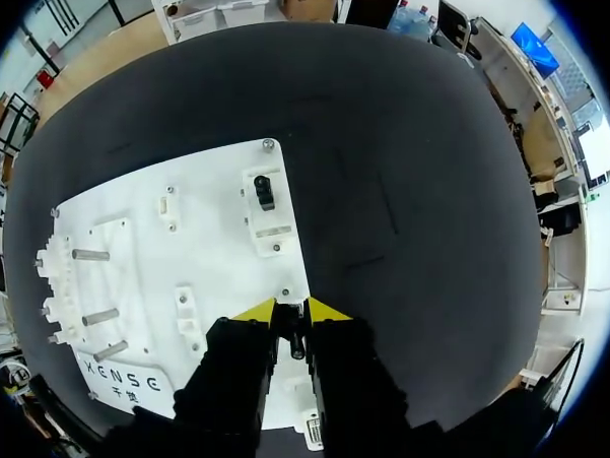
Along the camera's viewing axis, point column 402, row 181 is 7 inches out.
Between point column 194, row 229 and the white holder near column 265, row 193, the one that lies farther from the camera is point column 194, row 229.
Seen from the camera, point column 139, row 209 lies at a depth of 6 inches.
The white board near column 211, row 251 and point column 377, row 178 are 6 inches apart.
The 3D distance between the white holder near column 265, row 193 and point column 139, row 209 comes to 5 inches.
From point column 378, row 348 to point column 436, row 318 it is 3 inches.
